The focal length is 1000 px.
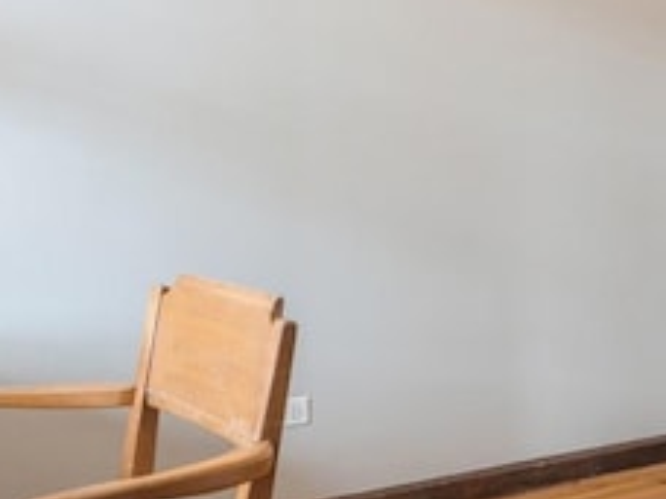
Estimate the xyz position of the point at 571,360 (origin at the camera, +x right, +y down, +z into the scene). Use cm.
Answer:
(76, 35, 315)

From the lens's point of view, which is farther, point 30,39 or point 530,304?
point 530,304

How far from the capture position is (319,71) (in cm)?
276

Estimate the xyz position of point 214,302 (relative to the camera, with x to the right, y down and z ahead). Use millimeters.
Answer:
(-201, 88, 1811)

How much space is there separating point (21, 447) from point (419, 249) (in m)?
1.15

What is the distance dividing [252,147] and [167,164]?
228 mm

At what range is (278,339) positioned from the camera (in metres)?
1.60

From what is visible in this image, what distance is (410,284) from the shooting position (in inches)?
115

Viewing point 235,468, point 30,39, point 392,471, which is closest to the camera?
point 235,468

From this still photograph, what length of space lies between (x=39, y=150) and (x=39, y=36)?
28 cm

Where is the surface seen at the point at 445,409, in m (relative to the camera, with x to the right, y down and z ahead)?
(0.34, 0.47, 3.01)

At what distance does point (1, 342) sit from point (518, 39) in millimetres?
1655

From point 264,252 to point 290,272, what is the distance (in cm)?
9

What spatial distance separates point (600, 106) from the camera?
309 cm

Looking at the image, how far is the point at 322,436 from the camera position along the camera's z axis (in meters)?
2.88

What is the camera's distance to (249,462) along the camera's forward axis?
1538 millimetres

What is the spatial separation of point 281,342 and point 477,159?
1.51 m

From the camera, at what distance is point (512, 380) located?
10.1 feet

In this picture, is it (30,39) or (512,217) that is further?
(512,217)

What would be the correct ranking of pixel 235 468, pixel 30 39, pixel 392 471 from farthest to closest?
pixel 392 471, pixel 30 39, pixel 235 468

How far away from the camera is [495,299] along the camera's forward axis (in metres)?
3.03

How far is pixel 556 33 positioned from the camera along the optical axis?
3.01 meters

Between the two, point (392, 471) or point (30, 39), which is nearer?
point (30, 39)
